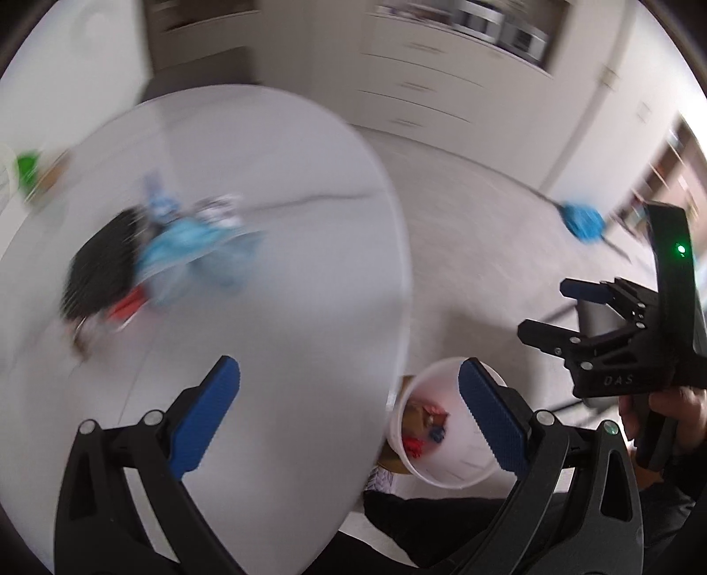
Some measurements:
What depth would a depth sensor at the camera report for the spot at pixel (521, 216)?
155.4 cm

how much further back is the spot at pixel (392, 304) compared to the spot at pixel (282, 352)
3.7 cm

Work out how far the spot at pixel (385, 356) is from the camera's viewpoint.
24.8 cm

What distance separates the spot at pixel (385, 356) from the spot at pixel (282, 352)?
9.5 cm

